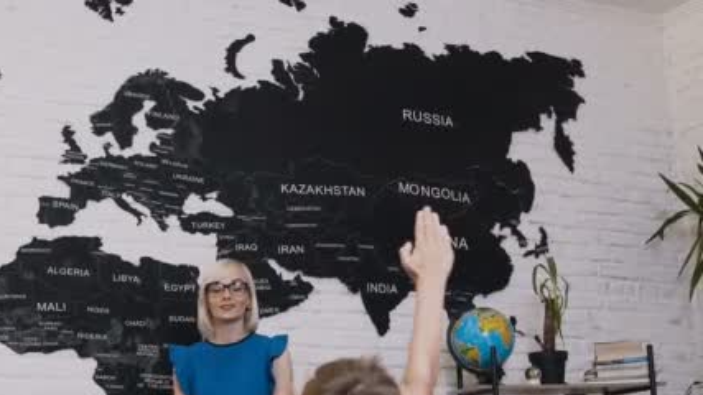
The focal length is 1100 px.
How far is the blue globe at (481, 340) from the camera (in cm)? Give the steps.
Edge pixels: (447, 340), (515, 340)
Actual span ≈ 27.9 cm
Span in pixels = 515 - 447 = 68 px
Distance from the camera = focal length × actual span / span in pixels = 1100 × 27.9 / 68 = 451.3 cm
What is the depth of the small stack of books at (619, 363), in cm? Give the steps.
Edge pixels: (583, 374), (647, 371)
Actual span ≈ 27.7 cm
Span in pixels = √((647 - 583)² + (374 - 371)²) = 64 px
Distance from the camera = focal length × actual span / span in pixels = 1100 × 27.7 / 64 = 476.1 cm
